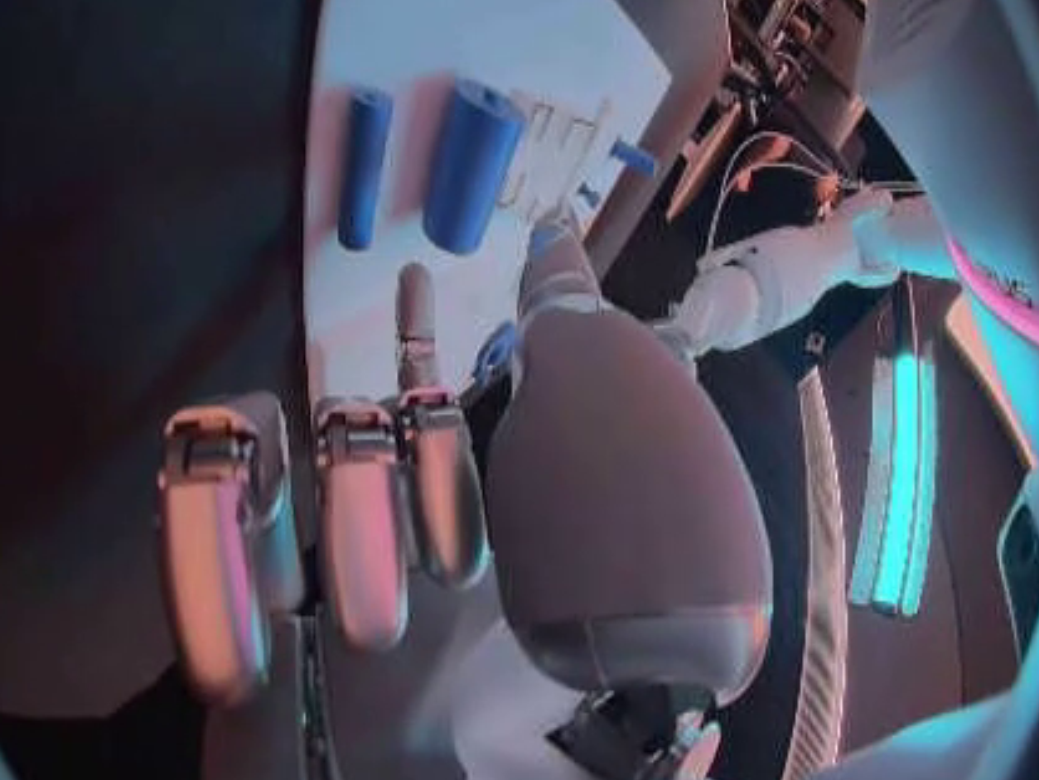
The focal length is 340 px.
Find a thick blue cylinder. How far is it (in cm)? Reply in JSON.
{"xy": [480, 135], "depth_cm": 12.5}
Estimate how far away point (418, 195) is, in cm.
15.4
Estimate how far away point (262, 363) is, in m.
0.142
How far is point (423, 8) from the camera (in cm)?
9.3
